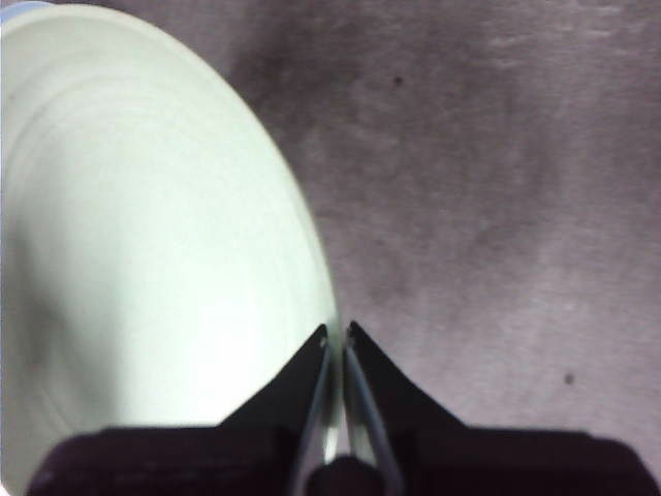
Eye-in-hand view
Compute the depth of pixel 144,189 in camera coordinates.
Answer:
About 17.5 centimeters
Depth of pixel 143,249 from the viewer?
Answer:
About 18.0 centimeters
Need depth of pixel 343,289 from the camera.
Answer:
About 26.2 centimeters
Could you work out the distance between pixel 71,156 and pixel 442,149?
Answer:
About 16.5 centimeters
